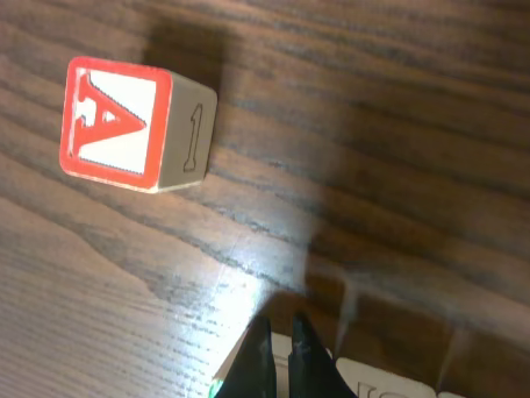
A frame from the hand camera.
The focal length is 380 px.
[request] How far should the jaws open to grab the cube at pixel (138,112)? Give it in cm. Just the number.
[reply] 4.0
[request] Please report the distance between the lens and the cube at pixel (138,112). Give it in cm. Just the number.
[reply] 9.1
